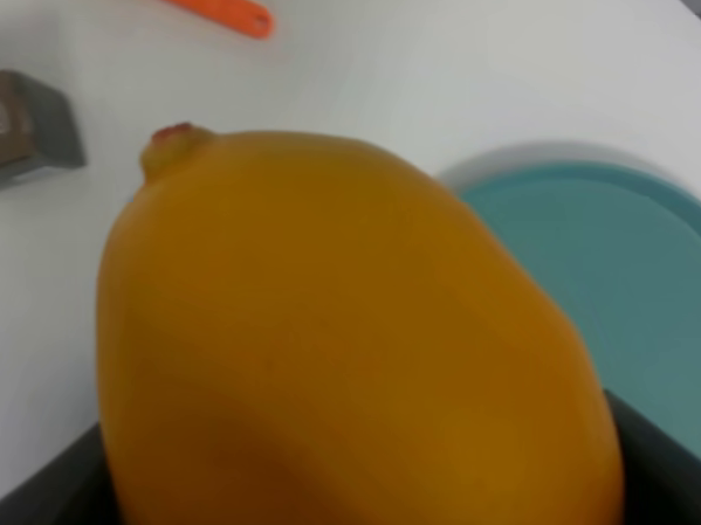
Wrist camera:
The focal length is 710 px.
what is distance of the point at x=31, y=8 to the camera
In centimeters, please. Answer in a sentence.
The camera sees the point at x=31, y=8 at a depth of 32.5 cm.
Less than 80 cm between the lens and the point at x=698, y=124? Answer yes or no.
Yes
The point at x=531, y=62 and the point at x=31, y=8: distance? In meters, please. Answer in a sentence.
The direct distance between the point at x=531, y=62 and the point at x=31, y=8 works out to 0.235 m.
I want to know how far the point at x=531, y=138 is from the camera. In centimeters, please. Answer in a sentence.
Looking through the camera, the point at x=531, y=138 is about 35.4 cm away.
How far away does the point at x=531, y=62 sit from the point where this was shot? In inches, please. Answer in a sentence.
The camera is separated from the point at x=531, y=62 by 13.8 in.
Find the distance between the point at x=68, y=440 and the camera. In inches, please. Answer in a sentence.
The estimated depth of the point at x=68, y=440 from the camera is 13.3 in.
